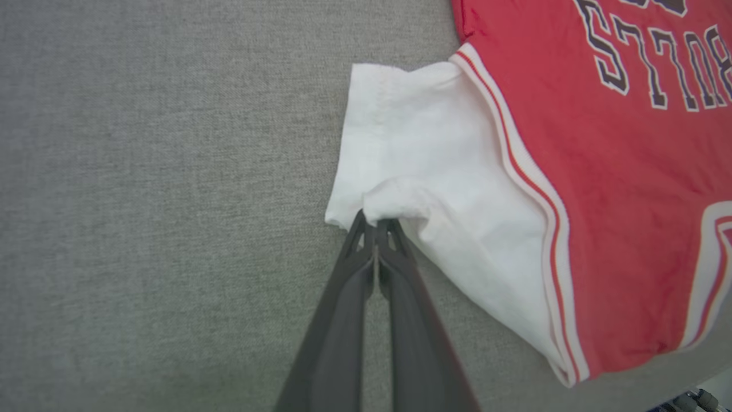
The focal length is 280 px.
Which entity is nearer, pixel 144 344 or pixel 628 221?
pixel 144 344

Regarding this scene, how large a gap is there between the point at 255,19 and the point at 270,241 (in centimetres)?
10.0

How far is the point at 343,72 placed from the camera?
127 millimetres

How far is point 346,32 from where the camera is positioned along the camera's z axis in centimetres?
13.2

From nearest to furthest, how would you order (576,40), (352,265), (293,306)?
1. (352,265)
2. (293,306)
3. (576,40)

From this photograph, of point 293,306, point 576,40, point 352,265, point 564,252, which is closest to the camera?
point 352,265

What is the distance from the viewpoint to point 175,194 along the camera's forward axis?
4.08 inches

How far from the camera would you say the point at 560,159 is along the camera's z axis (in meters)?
0.137

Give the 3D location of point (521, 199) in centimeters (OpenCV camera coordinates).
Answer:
(7.2, 0.1, 12.8)

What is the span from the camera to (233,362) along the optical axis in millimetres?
98

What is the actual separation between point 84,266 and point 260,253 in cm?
6.1

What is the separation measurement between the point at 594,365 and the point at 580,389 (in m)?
0.014

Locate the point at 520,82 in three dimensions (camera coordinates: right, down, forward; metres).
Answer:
(0.079, -0.058, 0.140)

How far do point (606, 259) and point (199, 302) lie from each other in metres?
0.181

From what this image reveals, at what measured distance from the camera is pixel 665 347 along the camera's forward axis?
0.128 m

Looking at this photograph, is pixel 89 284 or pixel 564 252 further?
pixel 564 252

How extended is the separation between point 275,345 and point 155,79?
116 mm

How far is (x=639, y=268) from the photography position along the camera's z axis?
0.133 m

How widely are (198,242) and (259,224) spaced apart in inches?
0.89

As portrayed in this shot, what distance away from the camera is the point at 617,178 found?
141 millimetres

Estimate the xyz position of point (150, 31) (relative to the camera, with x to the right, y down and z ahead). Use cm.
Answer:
(-9.2, -7.1, 11.5)

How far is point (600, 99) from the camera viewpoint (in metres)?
0.151
